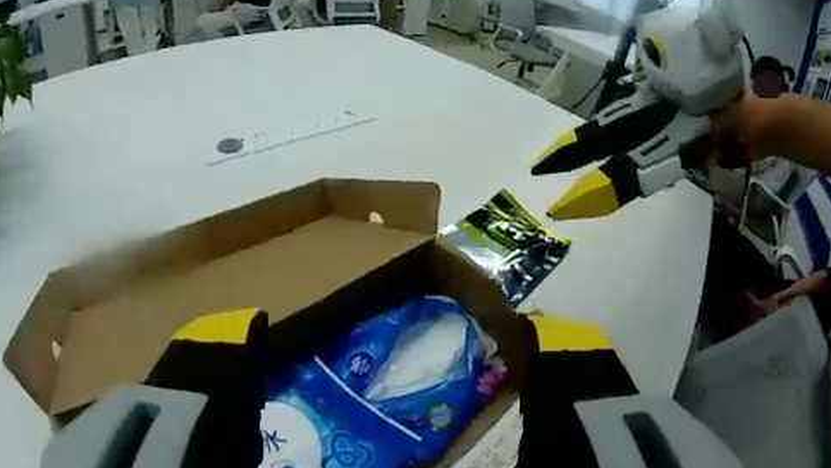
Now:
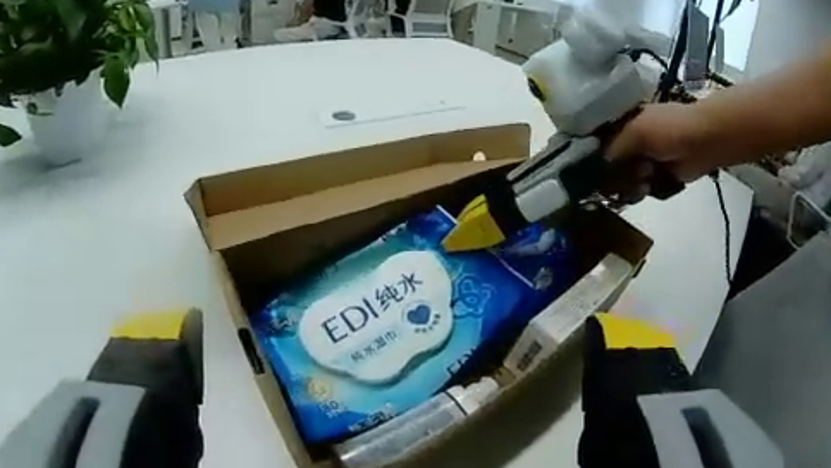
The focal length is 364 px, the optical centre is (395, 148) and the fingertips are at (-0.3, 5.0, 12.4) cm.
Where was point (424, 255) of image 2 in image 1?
[287, 409]
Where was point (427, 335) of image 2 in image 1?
out of view
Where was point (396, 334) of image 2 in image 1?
out of view
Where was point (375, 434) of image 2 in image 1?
out of view
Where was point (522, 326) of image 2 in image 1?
out of view
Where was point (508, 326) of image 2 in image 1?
out of view
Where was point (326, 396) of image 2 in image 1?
out of view
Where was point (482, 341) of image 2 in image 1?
out of view
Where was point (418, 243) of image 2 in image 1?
[281, 394]
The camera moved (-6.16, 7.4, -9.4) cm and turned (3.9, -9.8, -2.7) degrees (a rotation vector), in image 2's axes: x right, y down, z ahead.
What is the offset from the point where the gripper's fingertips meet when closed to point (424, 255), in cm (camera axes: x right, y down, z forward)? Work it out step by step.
Match in image 1: (287, 409)
Lens distortion: too large to triangulate
Estimated depth ~ 25.2 cm
Right of the camera ~ 2.1 cm
Down from the camera ~ 7.6 cm
From the fingertips = (right, down, depth) - fingertips = (2.1, 7.6, 25.2) - (-0.3, 5.0, 12.4) = (2.4, 2.6, 12.8) cm
Between the fingers? no
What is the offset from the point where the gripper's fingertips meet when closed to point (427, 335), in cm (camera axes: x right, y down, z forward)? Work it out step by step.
Match in image 1: out of view, so can't triangulate
Estimated depth ~ 21.5 cm
Right of the camera ~ 2.1 cm
Down from the camera ~ 12.3 cm
From the fingertips = (right, down, depth) - fingertips = (2.1, 12.3, 21.5) - (-0.3, 5.0, 12.4) = (2.4, 7.3, 9.1) cm
Between the fingers? no
